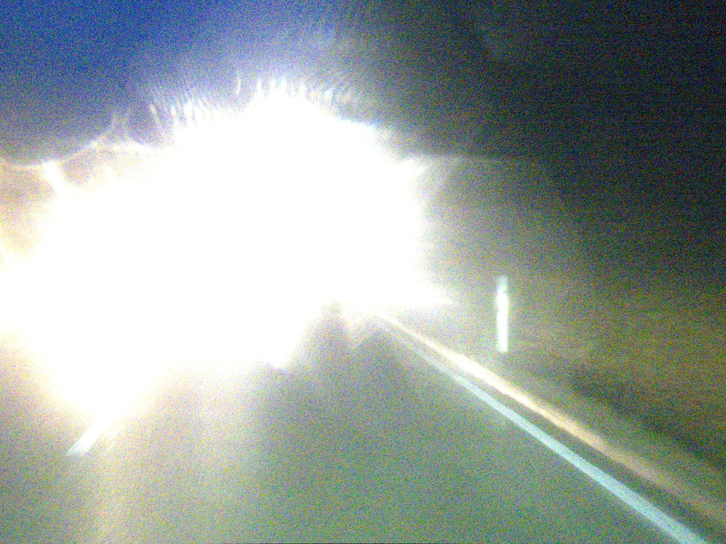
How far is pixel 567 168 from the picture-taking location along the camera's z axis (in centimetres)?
3452

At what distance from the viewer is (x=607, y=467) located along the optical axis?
10.3 meters

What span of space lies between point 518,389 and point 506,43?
969 inches

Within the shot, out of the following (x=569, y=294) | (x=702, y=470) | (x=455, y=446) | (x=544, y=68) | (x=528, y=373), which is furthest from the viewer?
(x=544, y=68)

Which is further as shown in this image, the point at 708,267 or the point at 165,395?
the point at 708,267

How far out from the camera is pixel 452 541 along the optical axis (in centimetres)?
810

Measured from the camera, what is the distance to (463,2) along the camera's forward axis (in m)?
38.3

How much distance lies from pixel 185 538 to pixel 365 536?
0.94m

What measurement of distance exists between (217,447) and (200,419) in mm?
1812

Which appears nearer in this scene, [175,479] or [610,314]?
[175,479]

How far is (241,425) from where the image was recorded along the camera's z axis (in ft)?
41.5

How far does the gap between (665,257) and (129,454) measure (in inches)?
505

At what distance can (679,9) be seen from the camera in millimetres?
24608

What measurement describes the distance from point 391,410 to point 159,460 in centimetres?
395

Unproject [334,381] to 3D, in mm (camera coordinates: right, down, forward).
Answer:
(-305, 1166, 16738)

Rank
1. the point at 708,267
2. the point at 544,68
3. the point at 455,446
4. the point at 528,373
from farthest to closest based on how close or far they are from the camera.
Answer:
the point at 544,68
the point at 708,267
the point at 528,373
the point at 455,446

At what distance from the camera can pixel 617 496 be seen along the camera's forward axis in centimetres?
961

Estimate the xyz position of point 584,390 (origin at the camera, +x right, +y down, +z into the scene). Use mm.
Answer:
(2220, 1178, 15656)

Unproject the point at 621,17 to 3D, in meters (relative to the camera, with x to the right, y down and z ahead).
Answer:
(5.22, -5.11, 31.45)

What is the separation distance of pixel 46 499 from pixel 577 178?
26442 millimetres

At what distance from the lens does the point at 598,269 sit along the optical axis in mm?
24919

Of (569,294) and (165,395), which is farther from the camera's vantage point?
(569,294)

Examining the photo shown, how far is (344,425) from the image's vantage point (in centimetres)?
1313
